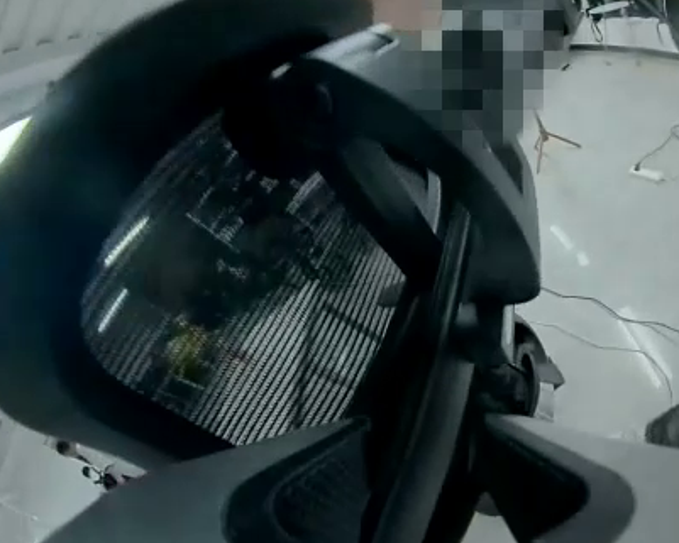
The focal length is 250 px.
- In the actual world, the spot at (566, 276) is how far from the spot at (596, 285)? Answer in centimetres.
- approx. 16.0 cm
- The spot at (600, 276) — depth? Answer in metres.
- approx. 0.766 m
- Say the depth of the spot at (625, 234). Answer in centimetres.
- approx. 72.8 cm
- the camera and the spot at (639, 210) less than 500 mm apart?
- no
